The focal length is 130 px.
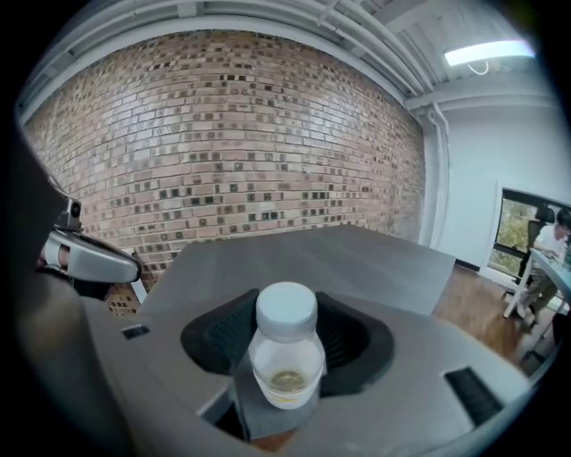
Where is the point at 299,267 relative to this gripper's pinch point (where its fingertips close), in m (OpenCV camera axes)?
(0.050, 0.092, 0.353)

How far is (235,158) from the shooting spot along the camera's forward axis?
68.1 centimetres

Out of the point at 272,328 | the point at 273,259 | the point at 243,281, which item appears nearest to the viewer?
the point at 272,328

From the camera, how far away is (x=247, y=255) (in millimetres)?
551

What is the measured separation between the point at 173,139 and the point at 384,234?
138.2 centimetres

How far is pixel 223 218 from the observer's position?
0.73 metres

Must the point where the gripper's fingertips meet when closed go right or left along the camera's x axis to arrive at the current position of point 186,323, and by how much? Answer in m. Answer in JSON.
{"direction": "left", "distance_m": 0.210}

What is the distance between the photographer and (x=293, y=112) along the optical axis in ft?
2.38

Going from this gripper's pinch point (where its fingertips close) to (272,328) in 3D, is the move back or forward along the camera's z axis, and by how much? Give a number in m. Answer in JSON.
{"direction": "back", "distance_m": 0.032}

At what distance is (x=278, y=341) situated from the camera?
7.5 centimetres

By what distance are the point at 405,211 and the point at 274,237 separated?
6.174 feet

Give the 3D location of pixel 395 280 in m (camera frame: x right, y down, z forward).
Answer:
(0.337, 0.169, 0.333)

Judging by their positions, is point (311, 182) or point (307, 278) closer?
point (307, 278)

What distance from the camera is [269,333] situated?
0.07 m

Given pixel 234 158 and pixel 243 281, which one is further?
pixel 234 158

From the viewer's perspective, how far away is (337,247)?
0.61m

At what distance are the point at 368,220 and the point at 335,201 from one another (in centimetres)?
50.3

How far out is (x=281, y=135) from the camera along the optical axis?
2.423 ft

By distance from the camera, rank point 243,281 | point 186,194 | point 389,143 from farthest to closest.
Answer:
1. point 389,143
2. point 186,194
3. point 243,281

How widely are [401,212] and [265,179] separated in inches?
70.58

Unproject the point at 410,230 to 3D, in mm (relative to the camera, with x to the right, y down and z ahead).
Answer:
(1986, 71, 1702)

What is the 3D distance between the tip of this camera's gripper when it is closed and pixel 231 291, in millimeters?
298

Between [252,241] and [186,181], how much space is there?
1.627 ft

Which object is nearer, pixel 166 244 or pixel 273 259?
pixel 273 259

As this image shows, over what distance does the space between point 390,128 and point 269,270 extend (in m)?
1.87

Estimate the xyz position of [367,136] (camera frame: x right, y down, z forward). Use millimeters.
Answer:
(731, -824, 982)

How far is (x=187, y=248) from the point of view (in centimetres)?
61.0
